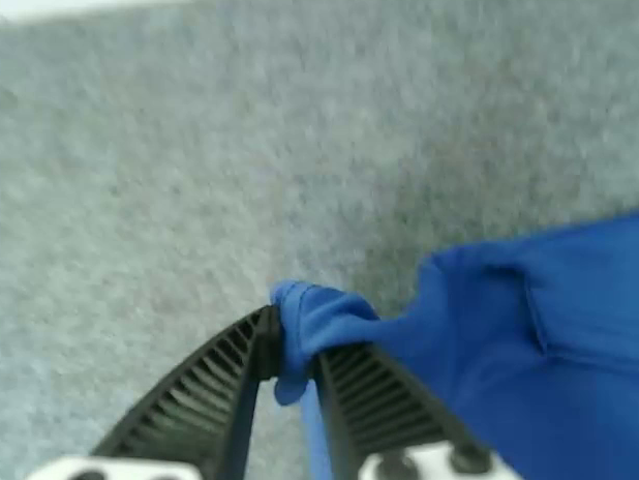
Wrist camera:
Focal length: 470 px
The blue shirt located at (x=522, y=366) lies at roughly 0.196 m from the camera.
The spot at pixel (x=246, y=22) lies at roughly 0.280 m from the camera.
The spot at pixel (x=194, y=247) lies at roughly 0.253 m from the camera.
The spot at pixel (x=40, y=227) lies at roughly 0.268 m from the camera.
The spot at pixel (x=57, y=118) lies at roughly 0.283 m from the camera.
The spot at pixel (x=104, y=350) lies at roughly 0.248 m from the camera.
